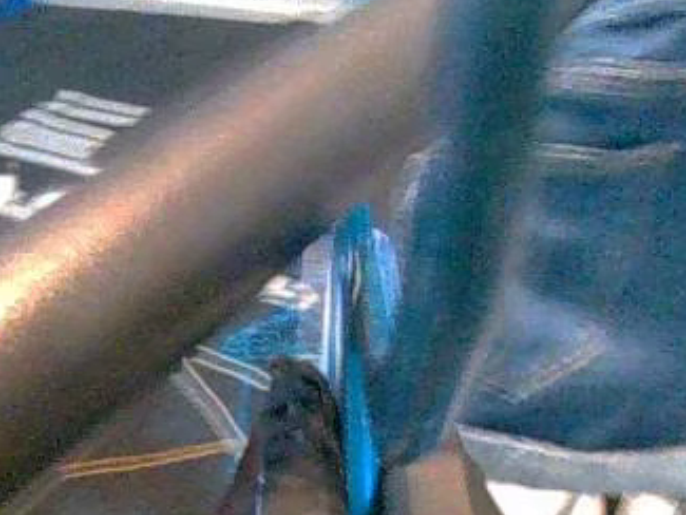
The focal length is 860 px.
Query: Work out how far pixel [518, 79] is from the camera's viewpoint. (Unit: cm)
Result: 7.3 cm
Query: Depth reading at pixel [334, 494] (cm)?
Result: 7.5 cm
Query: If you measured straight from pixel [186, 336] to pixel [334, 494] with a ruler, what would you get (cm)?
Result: 2.6 cm
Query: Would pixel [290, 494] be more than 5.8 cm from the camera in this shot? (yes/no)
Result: Yes
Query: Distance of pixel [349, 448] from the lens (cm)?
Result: 8.1 cm
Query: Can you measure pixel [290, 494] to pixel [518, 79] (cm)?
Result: 4.1 cm
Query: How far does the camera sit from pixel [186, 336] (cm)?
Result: 9.2 cm
